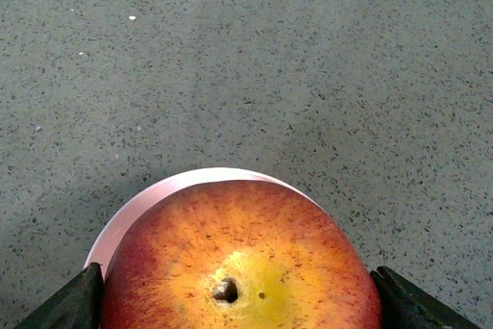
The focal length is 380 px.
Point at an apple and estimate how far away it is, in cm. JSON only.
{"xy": [240, 316], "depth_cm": 7.9}
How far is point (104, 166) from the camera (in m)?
0.22
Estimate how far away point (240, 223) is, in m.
0.09
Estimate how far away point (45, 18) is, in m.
0.27
